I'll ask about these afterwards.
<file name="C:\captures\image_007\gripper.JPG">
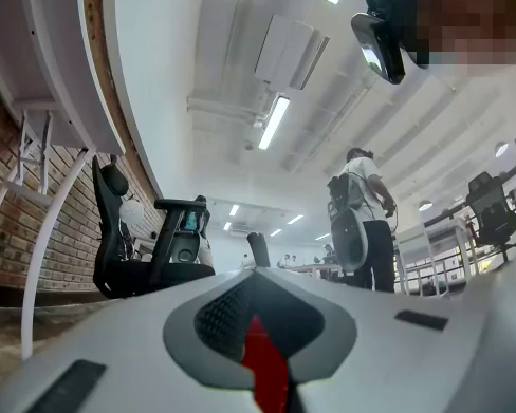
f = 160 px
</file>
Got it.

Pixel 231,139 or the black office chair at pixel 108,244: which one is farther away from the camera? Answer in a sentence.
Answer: The farther one is pixel 231,139.
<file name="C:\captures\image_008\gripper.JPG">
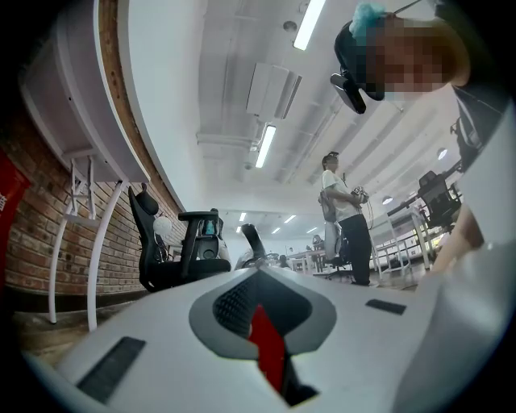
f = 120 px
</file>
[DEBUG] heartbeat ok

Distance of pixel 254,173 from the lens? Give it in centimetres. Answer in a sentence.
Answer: The camera is 360 centimetres from pixel 254,173.
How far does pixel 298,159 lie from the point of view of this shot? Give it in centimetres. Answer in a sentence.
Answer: It's 328 centimetres away.
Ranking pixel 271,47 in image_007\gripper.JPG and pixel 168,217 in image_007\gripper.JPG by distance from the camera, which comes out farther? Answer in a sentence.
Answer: It would be pixel 271,47 in image_007\gripper.JPG.
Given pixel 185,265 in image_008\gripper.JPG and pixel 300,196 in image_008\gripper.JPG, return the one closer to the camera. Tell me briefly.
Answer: Pixel 185,265 in image_008\gripper.JPG, I think.
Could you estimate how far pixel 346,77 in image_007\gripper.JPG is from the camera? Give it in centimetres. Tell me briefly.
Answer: Maybe 193 centimetres.
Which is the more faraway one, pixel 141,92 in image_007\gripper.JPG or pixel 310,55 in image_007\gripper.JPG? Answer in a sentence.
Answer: I think pixel 310,55 in image_007\gripper.JPG.
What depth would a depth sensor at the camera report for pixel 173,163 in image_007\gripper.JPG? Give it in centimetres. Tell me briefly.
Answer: 216 centimetres.
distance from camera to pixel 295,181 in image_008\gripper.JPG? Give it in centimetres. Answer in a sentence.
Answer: Pixel 295,181 in image_008\gripper.JPG sits about 408 centimetres away.
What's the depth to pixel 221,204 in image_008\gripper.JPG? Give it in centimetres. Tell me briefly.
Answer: About 383 centimetres from the camera.
